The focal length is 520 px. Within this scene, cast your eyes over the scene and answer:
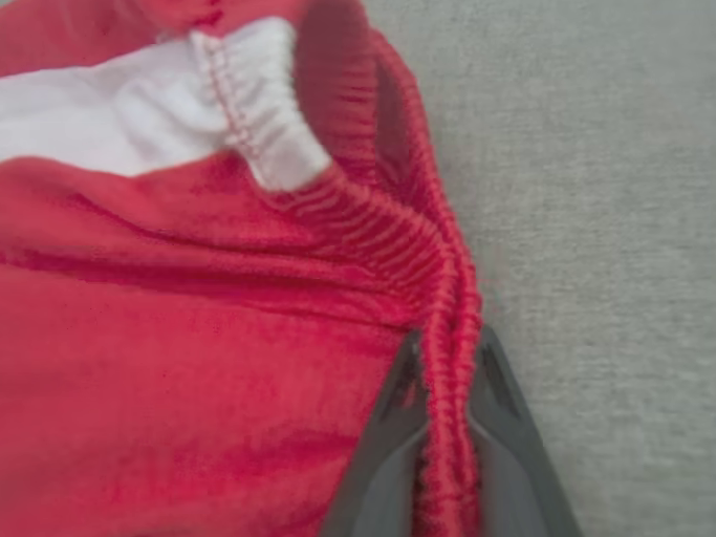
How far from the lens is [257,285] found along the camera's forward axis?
11.6 centimetres

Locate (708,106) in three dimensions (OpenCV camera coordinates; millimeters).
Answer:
(79, -37, 107)

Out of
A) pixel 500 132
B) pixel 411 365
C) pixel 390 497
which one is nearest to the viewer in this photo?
pixel 390 497

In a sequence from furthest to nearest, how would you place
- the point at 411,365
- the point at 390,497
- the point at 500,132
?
the point at 500,132
the point at 411,365
the point at 390,497

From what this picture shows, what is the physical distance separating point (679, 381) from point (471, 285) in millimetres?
40

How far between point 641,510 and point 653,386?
0.020 m

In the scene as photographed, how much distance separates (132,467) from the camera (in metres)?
0.100

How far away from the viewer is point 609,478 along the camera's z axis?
7.6 centimetres

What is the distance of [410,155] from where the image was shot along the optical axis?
112 mm

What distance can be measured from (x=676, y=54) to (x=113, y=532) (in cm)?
15.9

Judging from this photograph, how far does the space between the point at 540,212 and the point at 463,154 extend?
0.087ft

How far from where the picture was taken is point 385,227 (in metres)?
0.100

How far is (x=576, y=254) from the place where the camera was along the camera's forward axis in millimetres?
98

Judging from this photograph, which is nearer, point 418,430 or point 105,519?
point 418,430

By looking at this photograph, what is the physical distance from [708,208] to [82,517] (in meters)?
0.133

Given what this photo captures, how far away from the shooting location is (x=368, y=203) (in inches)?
3.87

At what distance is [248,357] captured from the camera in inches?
4.17

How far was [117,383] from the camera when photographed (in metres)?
0.110

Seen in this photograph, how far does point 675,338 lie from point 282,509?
7.4cm

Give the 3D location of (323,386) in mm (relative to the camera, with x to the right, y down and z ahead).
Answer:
(-6, 22, 98)

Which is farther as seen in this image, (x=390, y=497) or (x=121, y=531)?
(x=121, y=531)

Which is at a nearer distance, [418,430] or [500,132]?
[418,430]

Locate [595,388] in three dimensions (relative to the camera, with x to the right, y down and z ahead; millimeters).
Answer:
(41, 21, 83)
